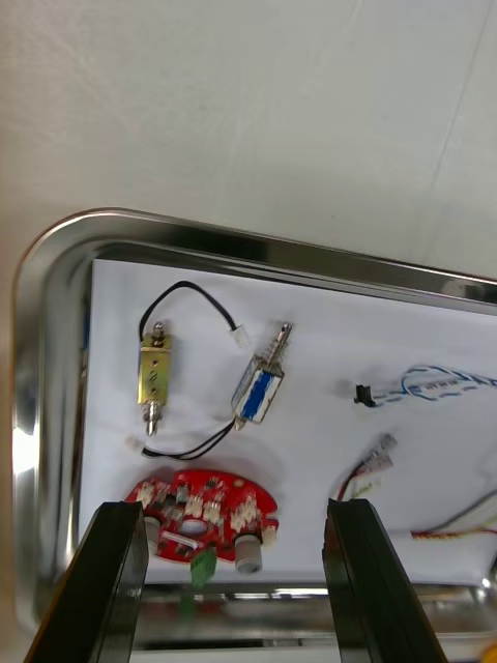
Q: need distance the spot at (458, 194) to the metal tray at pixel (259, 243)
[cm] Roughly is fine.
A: 11
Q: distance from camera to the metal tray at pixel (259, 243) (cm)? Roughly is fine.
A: 16
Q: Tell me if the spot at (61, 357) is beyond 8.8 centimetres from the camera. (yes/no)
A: yes
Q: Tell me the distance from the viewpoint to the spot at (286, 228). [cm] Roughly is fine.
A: 19
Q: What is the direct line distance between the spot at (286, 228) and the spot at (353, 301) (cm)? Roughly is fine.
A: 5
